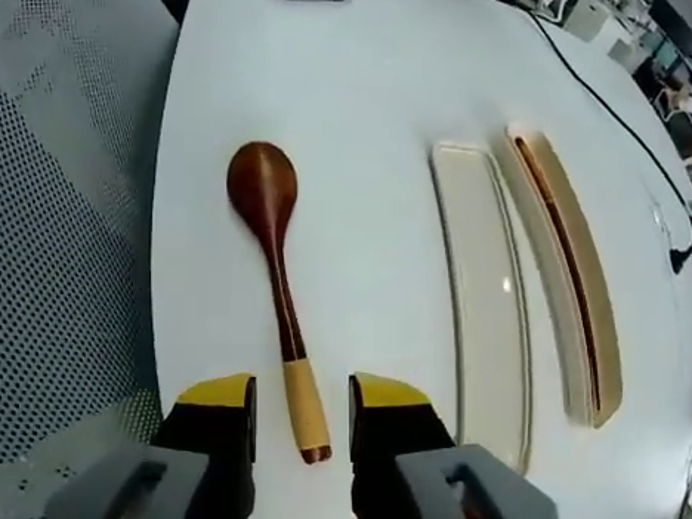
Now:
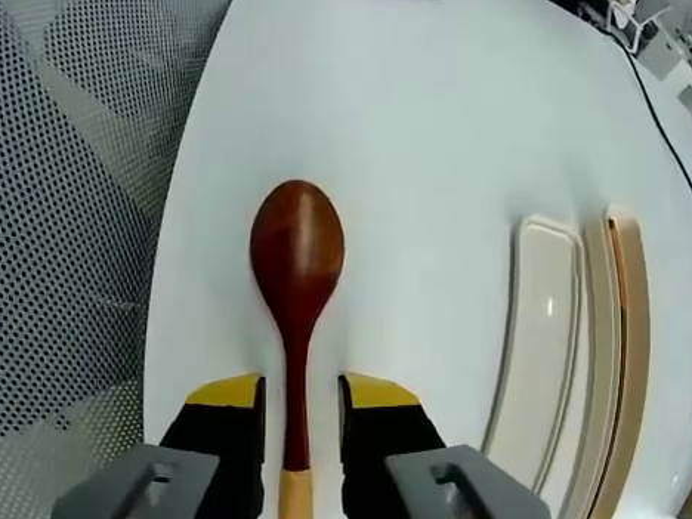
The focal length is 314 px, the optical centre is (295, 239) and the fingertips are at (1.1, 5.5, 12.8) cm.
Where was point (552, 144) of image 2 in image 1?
[455, 91]
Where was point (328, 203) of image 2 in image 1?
[281, 153]
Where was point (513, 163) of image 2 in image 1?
[421, 108]
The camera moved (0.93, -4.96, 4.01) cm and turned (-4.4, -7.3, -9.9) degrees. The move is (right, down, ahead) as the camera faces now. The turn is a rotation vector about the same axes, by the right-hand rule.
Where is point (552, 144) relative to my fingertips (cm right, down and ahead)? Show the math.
In image 1: (455, 91)
Lens distortion: significant, but it mostly cancels in the depth
With the camera's turn undone = (455, 91) rotated by (4.4, 7.3, 9.9) degrees = (546, 84)
Parallax in y = 84 − 144 = -60 px
Pixels from centre = 84 − 239 = -155 px
Depth = (focal length × move down − pixels from centre × move ahead) / parallax = (314 × (-4.96) − (-155) × 4.01) / (-60) = (-1557.44 − (-621.55)) / (-60) = -935.89 / (-60) = 15.6 cm
Right of the camera ≈ 17.9 cm
Down from the camera ≈ -6.6 cm
From the fingertips = (right, down, depth) − fingertips = (17.9, -6.6, 15.6) − (1.1, 5.5, 12.8) = (16.8, -12.1, 2.8) cm
Between the fingers? no
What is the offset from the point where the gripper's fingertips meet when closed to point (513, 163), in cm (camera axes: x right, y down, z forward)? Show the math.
In image 1: (421, 108)
Lens distortion: significant, but it mostly cancels in the depth
With the camera's turn undone = (421, 108) rotated by (4.4, 7.3, 9.9) degrees = (501, 99)
Parallax in y = 99 − 163 = -64 px
Pixels from centre = 99 − 239 = -140 px
Depth = (focal length × move down − pixels from centre × move ahead) / parallax = (314 × (-4.96) − (-140) × 4.01) / (-64) = (-1557.44 − (-561.4)) / (-64) = -996.04 / (-64) = 15.6 cm
Right of the camera ≈ 13.6 cm
Down from the camera ≈ -4.7 cm
From the fingertips = (right, down, depth) − fingertips = (13.6, -4.7, 15.6) − (1.1, 5.5, 12.8) = (12.5, -10.2, 2.8) cm
Between the fingers? no
